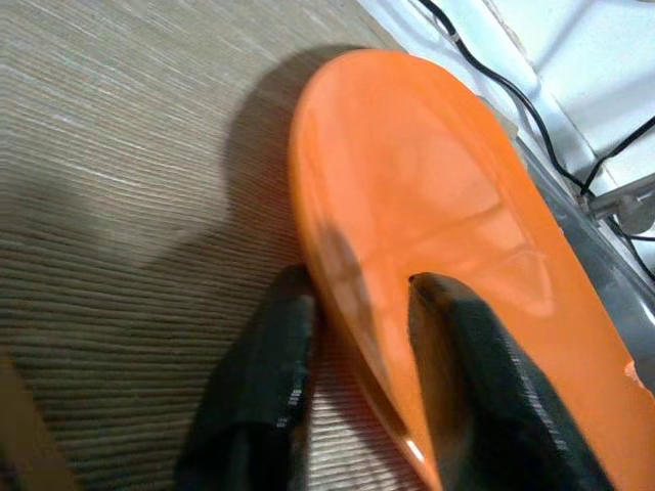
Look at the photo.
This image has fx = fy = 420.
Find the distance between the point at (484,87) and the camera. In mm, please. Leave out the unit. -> 363
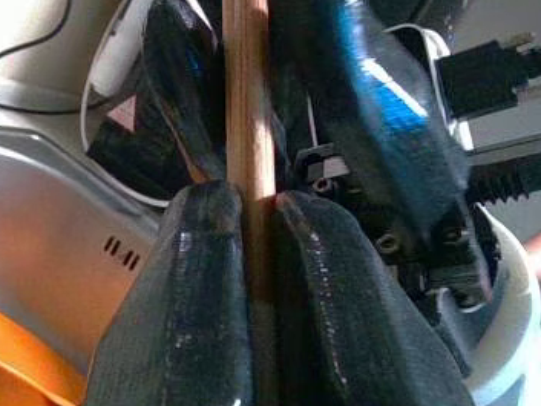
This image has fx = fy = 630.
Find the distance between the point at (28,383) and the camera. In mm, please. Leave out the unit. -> 430
